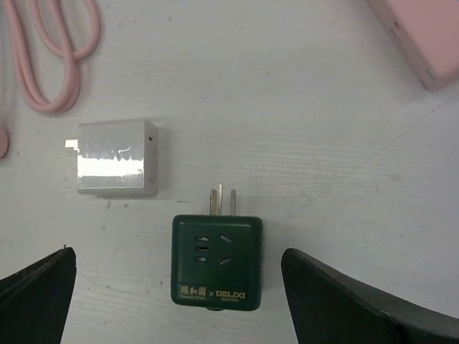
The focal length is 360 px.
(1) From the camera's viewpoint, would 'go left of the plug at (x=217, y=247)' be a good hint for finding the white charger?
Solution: Yes
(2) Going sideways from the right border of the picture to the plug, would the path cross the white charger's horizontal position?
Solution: No
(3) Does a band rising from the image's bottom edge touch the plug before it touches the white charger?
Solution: Yes
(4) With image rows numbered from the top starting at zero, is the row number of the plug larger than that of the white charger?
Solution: Yes
